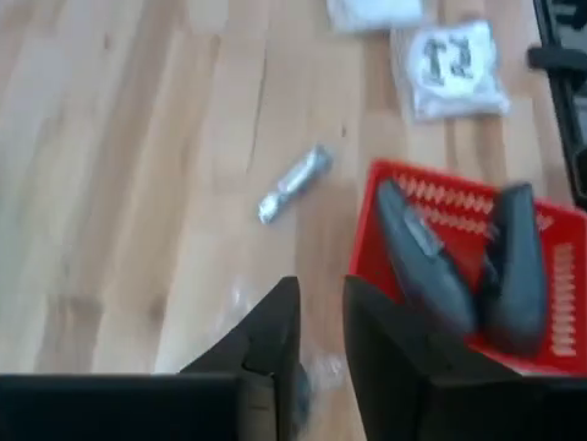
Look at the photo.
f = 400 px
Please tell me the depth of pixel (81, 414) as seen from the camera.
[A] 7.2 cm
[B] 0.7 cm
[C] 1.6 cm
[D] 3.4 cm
D

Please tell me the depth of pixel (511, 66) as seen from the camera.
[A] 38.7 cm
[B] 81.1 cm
A

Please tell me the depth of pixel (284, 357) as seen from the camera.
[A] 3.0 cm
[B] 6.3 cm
B

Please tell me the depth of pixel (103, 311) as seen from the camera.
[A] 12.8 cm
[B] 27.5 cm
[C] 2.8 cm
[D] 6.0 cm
B

